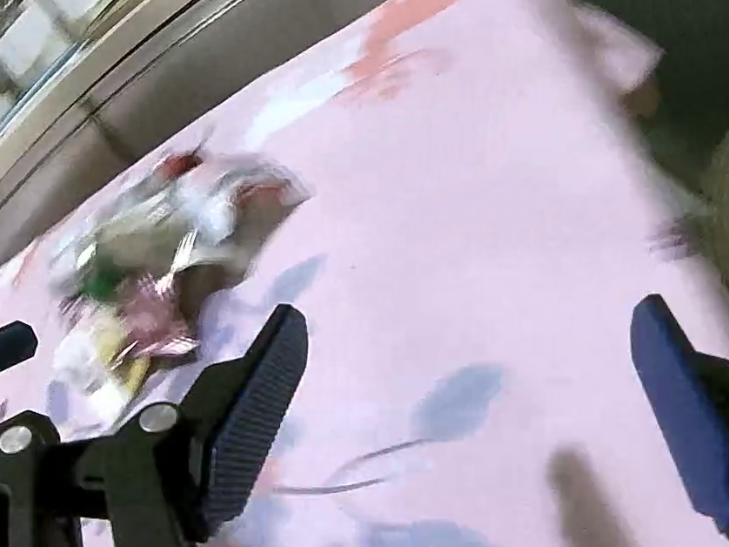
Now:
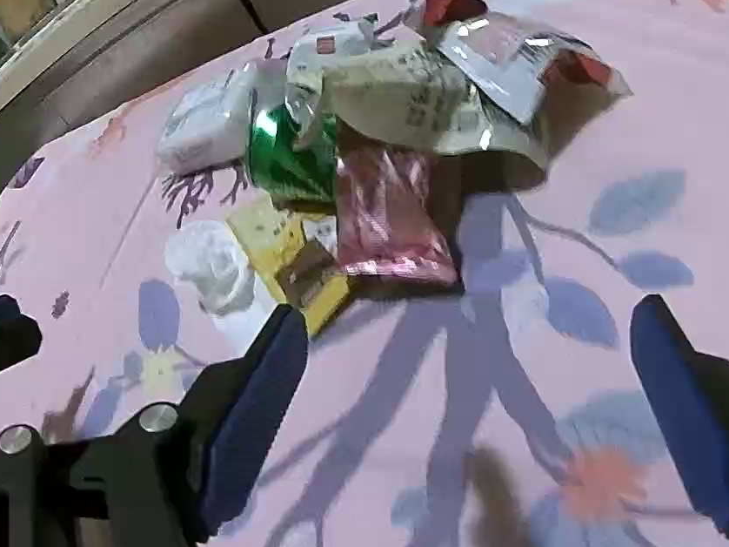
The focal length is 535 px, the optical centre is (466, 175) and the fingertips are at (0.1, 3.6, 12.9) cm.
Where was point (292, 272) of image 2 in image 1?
[119, 358]
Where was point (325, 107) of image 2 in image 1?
[100, 254]
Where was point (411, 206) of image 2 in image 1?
[164, 307]
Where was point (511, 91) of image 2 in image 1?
[212, 219]
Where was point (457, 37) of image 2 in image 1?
[185, 184]
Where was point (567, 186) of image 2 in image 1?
[258, 277]
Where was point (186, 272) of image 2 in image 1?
[66, 369]
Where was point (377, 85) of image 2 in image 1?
[130, 233]
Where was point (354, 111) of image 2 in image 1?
[122, 250]
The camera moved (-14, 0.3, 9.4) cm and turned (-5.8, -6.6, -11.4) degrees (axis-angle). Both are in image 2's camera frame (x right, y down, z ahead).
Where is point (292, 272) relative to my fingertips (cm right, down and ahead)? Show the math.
Match in image 1: (119, 358)
Lens distortion: too large to triangulate
Depth by eye ~ 23.8 cm
Right of the camera ~ -8.1 cm
Down from the camera ~ 4.5 cm
Offset = (right, down, depth) - fingertips = (-8.1, 4.5, 23.8) - (0.1, 3.6, 12.9) = (-8.2, 0.9, 10.9) cm
Between the fingers? no
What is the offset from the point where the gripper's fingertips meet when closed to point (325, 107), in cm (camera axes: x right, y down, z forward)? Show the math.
Match in image 1: (100, 254)
Lens distortion: too large to triangulate
Depth by eye ~ 19.7 cm
Right of the camera = (x - centre x) * depth / focal length = (325 - 466) * 19.7 / 535 = -5.2 cm
Down from the camera = (y - centre y) * depth / focal length = (107 - 175) * 19.7 / 535 = -2.5 cm
Offset = (right, down, depth) - fingertips = (-5.2, -2.5, 19.7) - (0.1, 3.6, 12.9) = (-5.3, -6.1, 6.8) cm
Between the fingers? no
